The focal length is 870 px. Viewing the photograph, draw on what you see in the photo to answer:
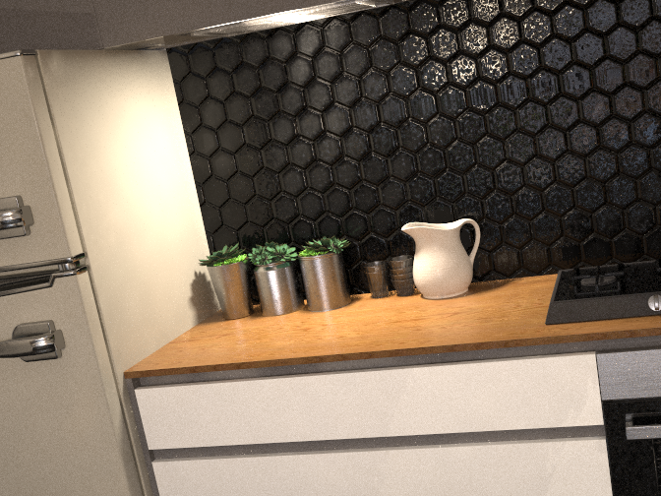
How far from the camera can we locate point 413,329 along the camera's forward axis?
2189 mm

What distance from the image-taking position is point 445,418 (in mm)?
2046

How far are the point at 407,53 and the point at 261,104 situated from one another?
1.56 ft

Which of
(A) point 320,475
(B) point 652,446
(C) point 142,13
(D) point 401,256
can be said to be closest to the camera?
(B) point 652,446

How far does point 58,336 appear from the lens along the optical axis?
219 cm

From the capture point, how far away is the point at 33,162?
2.13 m

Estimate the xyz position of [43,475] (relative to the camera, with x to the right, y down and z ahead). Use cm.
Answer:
(-75, 60, 232)

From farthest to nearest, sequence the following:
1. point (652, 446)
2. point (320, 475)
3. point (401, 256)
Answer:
point (401, 256)
point (320, 475)
point (652, 446)

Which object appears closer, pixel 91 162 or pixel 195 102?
pixel 91 162

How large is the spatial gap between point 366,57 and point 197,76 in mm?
538

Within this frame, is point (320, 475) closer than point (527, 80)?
Yes

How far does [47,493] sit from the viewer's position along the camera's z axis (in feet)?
7.63

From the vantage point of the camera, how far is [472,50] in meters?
2.43

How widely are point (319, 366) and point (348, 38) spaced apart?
973 mm

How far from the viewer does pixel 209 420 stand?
7.38 ft

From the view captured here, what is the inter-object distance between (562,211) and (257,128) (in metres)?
0.95

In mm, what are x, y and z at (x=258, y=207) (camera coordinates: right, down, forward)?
(-222, -126, 2732)

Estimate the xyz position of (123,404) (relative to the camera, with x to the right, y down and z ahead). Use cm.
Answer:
(-53, 41, 229)

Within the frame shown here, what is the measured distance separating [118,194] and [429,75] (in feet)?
3.02

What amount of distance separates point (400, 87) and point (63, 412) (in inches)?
50.1

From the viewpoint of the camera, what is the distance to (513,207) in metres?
2.48

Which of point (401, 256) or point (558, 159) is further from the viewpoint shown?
point (401, 256)

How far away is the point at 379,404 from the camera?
82.3 inches
